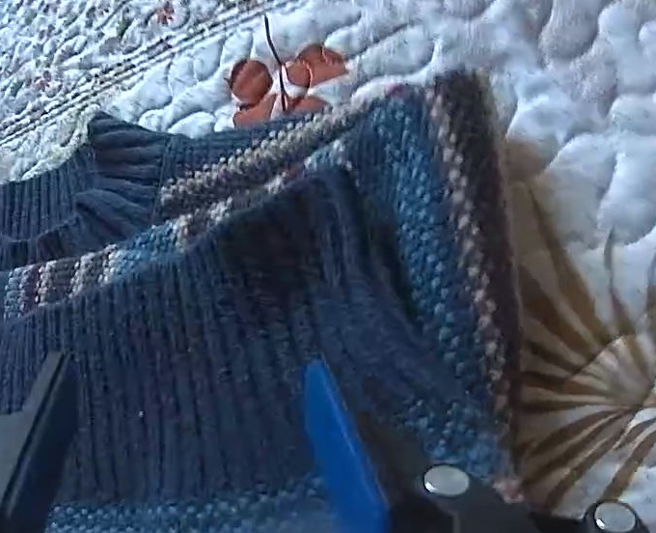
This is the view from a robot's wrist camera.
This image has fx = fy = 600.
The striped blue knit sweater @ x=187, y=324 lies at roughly 194 mm from the camera.
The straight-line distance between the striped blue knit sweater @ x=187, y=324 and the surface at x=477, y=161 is 106 mm.
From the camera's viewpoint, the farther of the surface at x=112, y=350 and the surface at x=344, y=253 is the surface at x=112, y=350.
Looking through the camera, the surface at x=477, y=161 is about 160 mm away.
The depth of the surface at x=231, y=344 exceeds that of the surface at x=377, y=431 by 87 mm.
